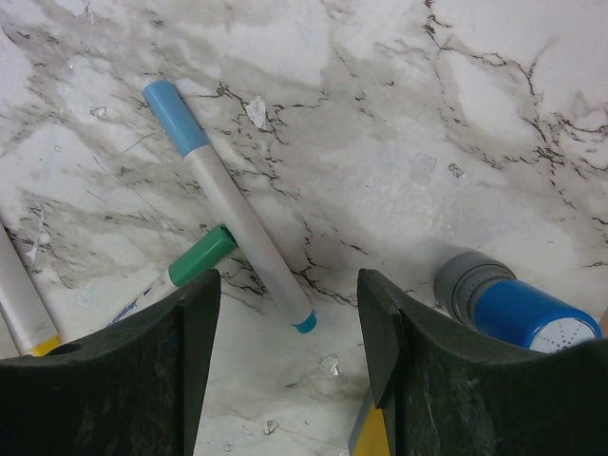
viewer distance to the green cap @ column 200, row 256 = 161 mm.
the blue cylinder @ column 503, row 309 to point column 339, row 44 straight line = 121 mm.
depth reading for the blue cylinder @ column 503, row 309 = 128 mm.
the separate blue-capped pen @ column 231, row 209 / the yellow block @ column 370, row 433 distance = 119 mm.
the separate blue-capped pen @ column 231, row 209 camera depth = 159 mm.
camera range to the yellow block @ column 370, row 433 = 170 mm.
